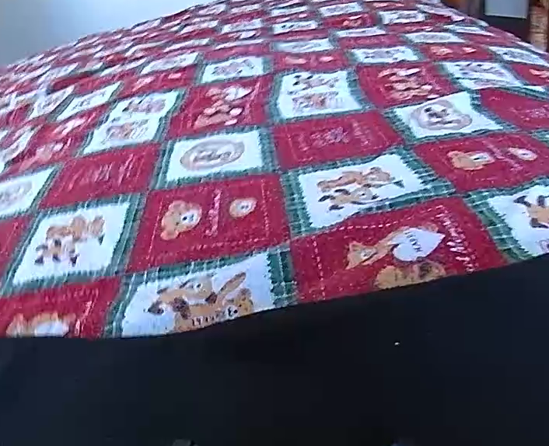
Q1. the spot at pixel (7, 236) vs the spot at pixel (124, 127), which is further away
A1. The spot at pixel (124, 127).

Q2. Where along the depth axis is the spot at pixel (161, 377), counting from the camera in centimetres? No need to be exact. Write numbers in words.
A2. Seventeen centimetres.

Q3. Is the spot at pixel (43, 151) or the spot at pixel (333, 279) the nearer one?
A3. The spot at pixel (333, 279).

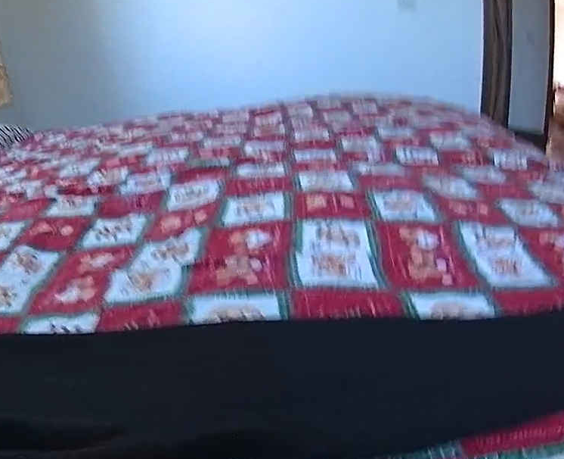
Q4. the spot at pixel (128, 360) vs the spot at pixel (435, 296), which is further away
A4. The spot at pixel (435, 296).

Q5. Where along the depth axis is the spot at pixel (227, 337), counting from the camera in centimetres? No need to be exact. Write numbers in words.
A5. Thirty-seven centimetres.

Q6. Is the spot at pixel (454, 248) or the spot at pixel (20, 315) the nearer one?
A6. The spot at pixel (20, 315).

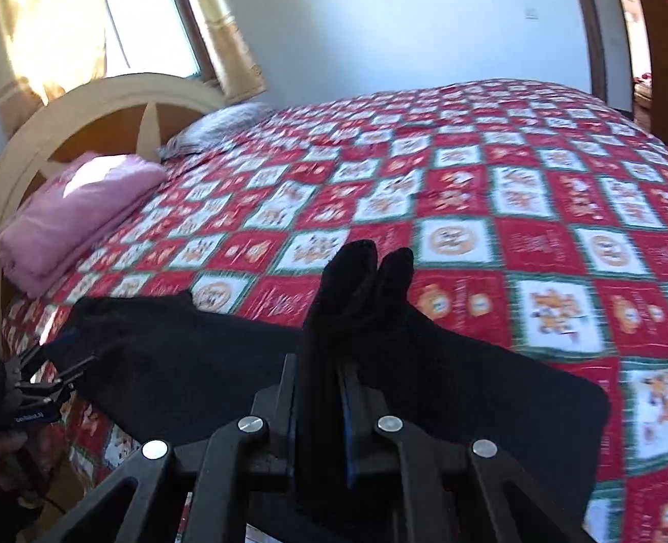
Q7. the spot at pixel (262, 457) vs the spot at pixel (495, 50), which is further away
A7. The spot at pixel (495, 50).

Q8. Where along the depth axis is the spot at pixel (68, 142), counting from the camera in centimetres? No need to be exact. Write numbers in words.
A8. Eighty centimetres.

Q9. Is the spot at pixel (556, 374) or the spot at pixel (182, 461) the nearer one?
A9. The spot at pixel (182, 461).

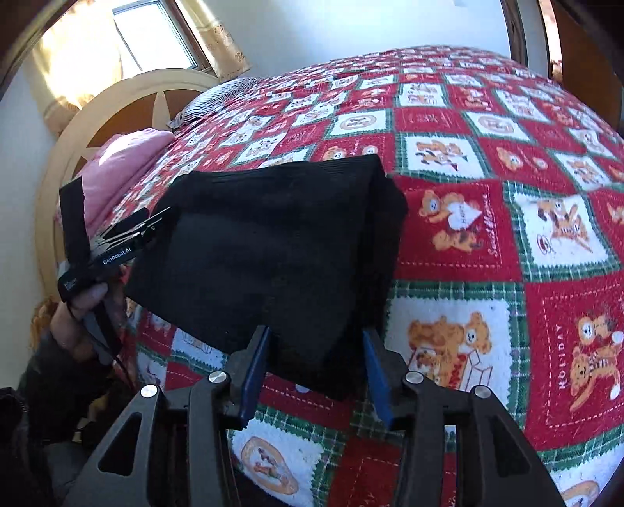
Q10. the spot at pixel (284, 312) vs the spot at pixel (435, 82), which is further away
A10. The spot at pixel (435, 82).

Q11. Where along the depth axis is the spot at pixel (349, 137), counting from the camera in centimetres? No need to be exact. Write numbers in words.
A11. Twenty-six centimetres.

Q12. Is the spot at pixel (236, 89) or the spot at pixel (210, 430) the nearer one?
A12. The spot at pixel (210, 430).

